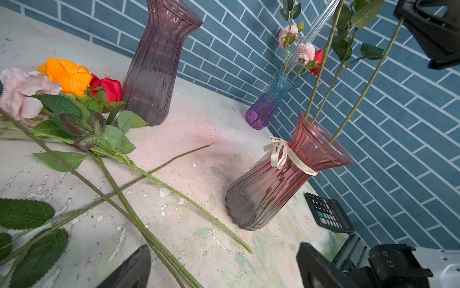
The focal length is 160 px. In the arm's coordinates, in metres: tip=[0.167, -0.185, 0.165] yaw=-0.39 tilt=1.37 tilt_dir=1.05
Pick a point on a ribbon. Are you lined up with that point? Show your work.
Ribbon: at (281, 157)
Going straight down, the gripper lands: below the picture
Offset right in the picture: about 0.107 m
Offset up in the picture: about 0.145 m
Picture right, in the arm's axes = (cos(yaw), sin(yaw)) = (cos(-0.39), sin(-0.39)) = (0.925, -0.380)
Picture up, in the arm's axes = (-sin(yaw), cos(yaw)) = (0.380, 0.925)
Move = offset right * picture right + offset up * picture up = 0.107 * (0.925, -0.380) + 0.145 * (0.380, 0.925) = (0.154, 0.093) m
Target = tip + move = (0.167, -0.185) + (0.154, 0.093) = (0.321, -0.092) m
Length of the move = sqrt(0.154^2 + 0.093^2) = 0.180 m
Lined up (within 0.02 m)? 0.180 >= 0.02, so no
